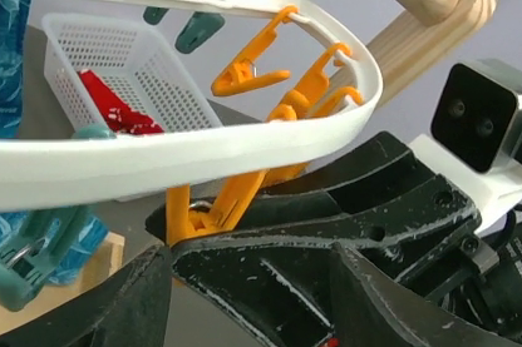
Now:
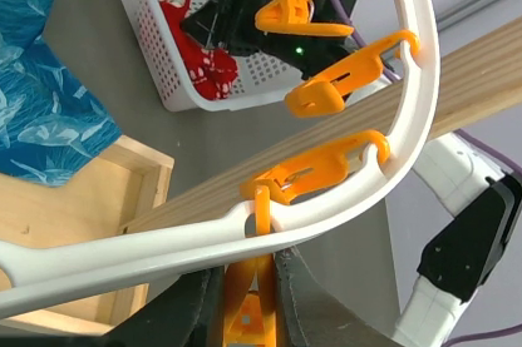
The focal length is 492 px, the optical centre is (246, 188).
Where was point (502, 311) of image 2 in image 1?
hidden
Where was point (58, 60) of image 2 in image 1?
hidden
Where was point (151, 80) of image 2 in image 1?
hidden
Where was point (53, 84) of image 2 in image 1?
hidden
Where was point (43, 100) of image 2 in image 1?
hidden
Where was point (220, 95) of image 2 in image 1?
hidden
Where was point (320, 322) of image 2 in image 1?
on the gripper
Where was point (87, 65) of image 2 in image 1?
hidden
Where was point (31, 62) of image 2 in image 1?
out of view
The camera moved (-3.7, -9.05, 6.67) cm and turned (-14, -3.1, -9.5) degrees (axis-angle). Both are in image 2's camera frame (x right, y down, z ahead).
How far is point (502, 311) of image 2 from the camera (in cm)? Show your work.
Same point in image 1: hidden, so can't triangulate
Estimated depth ≈ 85.8 cm
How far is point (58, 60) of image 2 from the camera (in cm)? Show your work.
Same point in image 1: hidden, so can't triangulate
Estimated depth ≈ 60.4 cm
